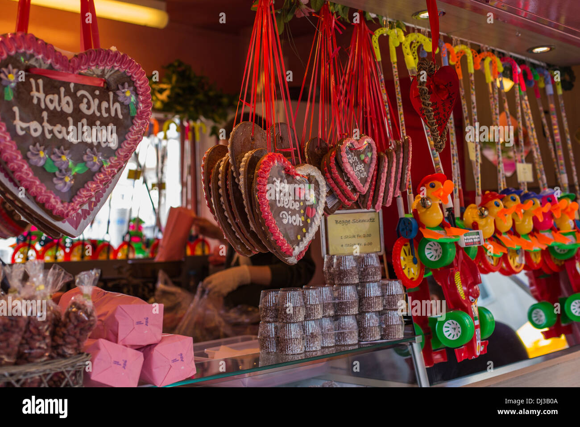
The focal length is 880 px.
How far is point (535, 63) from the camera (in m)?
2.527
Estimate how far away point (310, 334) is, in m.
1.705
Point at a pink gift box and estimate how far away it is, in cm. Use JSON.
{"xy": [122, 318], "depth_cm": 142.9}
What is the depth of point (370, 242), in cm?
203.0
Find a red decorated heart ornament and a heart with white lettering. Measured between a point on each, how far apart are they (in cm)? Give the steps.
Red decorated heart ornament: at (437, 96), depth ≈ 169.8 cm
Heart with white lettering: at (289, 204), depth ≈ 149.8 cm
Offset in the image plane ≈ 35.3 cm
Depth offset = 169.8 − 149.8 = 20.0 cm
Total distance = √(offset in the image plane² + depth offset²) = √(35.3² + 20.0²) = 40.6 cm
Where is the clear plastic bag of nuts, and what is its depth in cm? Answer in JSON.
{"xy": [40, 311], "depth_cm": 132.7}
